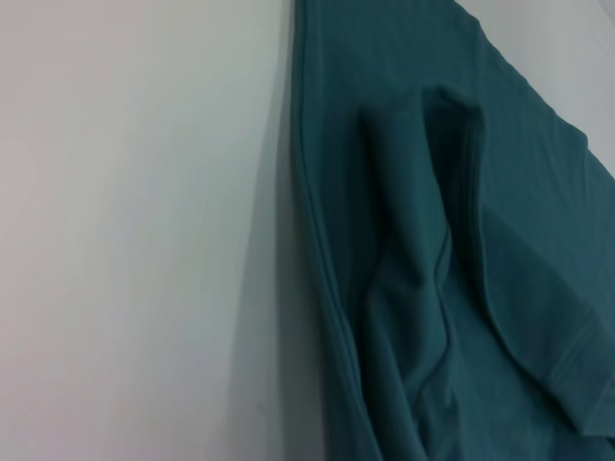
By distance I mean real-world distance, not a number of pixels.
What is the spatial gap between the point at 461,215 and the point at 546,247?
17.4cm

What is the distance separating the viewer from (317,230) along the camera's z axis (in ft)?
0.81

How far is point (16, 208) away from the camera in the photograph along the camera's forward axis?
16.2 centimetres

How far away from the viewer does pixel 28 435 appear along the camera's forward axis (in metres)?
0.15

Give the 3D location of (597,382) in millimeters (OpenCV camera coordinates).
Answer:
(153, 77, 306)

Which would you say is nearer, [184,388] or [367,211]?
[184,388]

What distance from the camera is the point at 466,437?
268mm

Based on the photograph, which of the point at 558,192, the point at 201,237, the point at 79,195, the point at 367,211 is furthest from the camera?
the point at 558,192

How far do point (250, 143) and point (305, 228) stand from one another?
0.04m

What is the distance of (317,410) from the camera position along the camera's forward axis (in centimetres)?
21.5

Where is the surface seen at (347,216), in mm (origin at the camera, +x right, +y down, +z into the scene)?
(21, -8, 264)

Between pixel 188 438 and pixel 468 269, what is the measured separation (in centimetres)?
17.5

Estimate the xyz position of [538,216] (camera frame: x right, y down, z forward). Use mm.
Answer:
(176, -13, 438)

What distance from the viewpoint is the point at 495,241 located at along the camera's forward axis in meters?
0.31

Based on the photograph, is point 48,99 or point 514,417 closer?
point 48,99

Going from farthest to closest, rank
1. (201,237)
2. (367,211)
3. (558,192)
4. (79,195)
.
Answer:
1. (558,192)
2. (367,211)
3. (201,237)
4. (79,195)

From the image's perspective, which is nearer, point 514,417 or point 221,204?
point 221,204

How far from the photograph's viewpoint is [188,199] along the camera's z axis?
0.21 metres

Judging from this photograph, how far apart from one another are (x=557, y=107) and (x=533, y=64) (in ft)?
0.16

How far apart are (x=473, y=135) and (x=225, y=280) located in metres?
0.15

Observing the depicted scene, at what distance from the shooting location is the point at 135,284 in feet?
0.59

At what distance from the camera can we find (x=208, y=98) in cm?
23.0
